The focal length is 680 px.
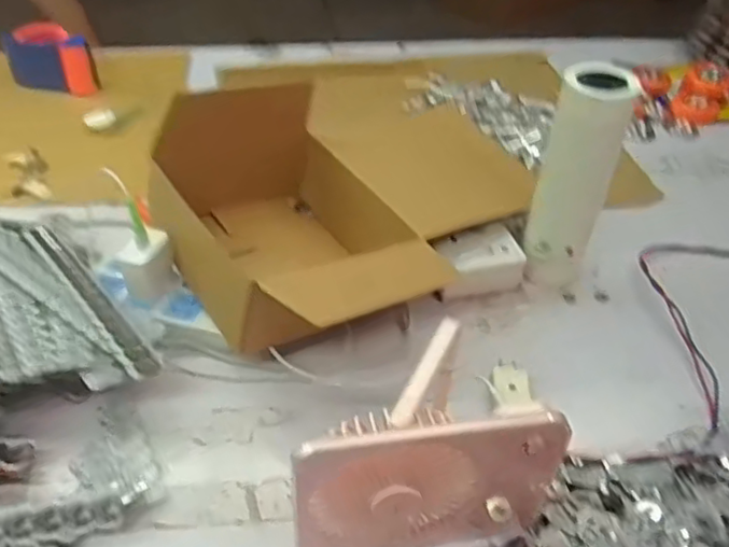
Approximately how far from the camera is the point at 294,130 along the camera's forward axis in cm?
72.4

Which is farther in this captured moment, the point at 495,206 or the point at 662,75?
the point at 662,75

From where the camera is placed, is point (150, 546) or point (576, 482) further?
point (576, 482)

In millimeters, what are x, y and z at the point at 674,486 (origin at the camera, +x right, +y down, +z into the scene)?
(238, 164, 526)

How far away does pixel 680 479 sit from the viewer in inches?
21.00

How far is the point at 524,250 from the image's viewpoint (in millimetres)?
703

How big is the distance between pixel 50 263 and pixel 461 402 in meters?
0.41

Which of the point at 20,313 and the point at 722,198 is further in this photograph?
the point at 722,198

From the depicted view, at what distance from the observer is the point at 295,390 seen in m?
0.59

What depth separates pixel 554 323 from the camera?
67.9cm

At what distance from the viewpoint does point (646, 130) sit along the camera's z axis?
0.98 metres

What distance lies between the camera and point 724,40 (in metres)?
1.08

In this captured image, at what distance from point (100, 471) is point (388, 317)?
0.959 feet

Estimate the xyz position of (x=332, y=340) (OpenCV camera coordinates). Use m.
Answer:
(-0.031, 0.064, 0.641)

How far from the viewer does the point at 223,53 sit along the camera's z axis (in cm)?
111.7

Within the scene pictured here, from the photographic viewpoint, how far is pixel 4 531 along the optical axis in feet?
1.43

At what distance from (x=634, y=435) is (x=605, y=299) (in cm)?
16.1

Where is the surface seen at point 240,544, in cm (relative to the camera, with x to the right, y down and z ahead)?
(-9.0, 19.8, 48.6)

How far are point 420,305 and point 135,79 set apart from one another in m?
0.60

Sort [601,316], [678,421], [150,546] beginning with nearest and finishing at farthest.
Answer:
[150,546] → [678,421] → [601,316]

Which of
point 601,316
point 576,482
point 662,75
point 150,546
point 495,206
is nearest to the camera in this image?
point 150,546

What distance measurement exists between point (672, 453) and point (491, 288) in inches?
9.45

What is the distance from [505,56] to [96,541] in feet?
3.03
